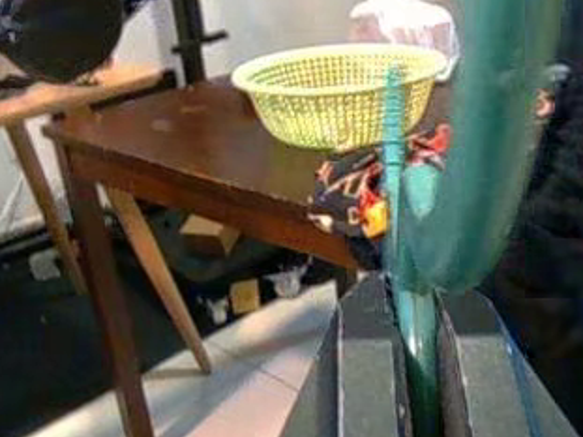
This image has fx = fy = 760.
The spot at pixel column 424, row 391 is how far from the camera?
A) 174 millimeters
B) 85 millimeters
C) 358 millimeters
B
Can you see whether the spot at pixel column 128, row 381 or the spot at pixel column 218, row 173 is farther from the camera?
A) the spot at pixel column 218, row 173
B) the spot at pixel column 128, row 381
B
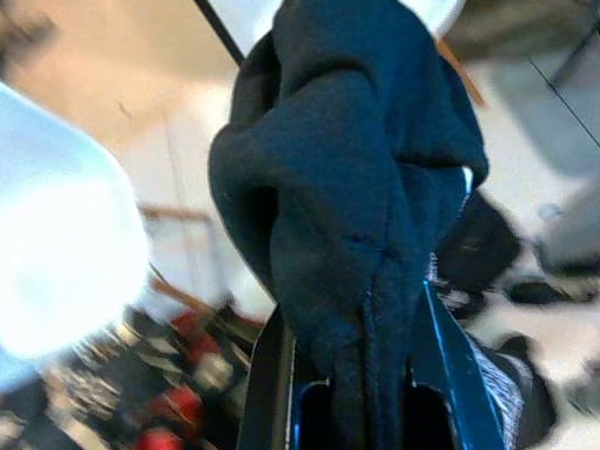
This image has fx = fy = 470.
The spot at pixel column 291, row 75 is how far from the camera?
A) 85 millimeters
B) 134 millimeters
A
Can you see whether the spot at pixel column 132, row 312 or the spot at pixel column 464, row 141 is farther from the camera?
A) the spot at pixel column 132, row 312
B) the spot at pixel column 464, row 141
A
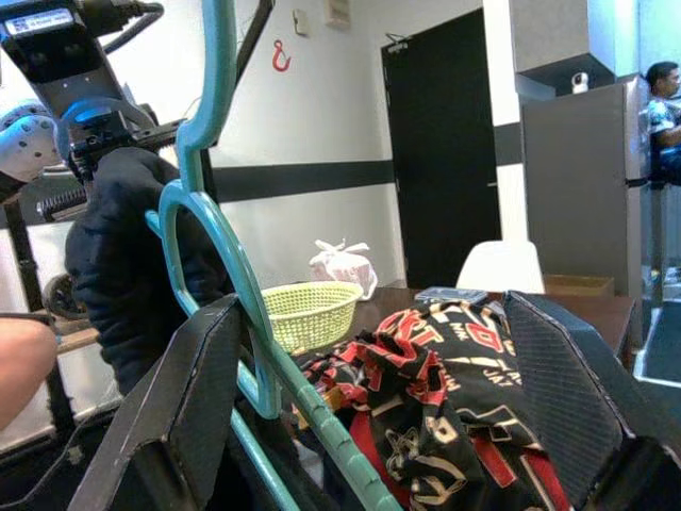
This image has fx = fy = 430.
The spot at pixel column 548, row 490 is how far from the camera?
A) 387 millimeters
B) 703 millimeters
A
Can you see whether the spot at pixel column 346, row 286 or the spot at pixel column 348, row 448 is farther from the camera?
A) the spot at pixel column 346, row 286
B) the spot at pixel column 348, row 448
A
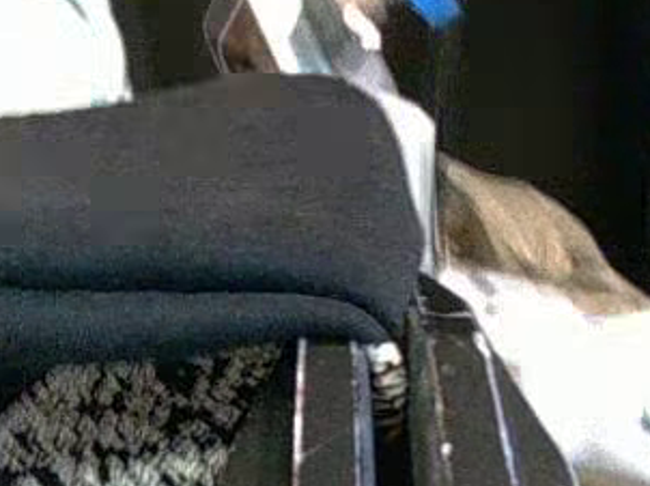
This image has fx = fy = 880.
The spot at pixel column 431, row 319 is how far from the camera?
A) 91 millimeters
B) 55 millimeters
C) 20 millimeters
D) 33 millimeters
A
